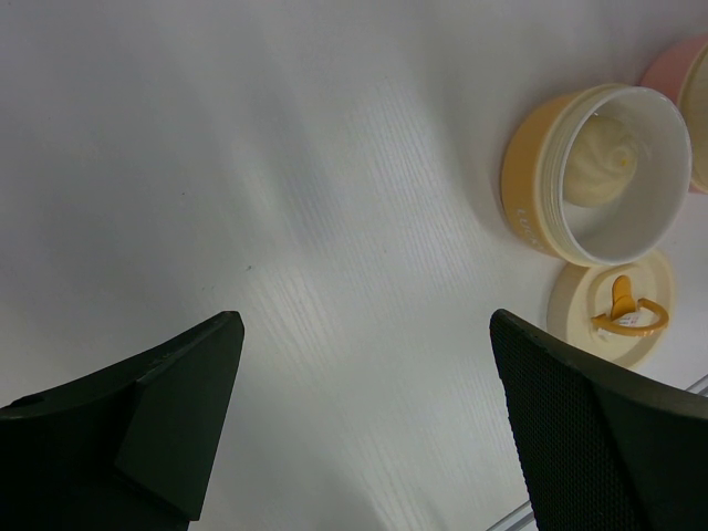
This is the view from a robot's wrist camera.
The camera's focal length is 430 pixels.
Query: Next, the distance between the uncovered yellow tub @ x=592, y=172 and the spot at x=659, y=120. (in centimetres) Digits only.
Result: 6
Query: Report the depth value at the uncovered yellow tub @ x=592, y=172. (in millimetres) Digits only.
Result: 271
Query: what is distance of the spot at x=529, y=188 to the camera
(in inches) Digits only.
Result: 11
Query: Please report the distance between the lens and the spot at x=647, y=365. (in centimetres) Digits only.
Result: 39
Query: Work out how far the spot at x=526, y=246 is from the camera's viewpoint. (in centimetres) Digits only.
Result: 32
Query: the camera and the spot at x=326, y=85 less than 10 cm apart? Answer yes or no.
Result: no
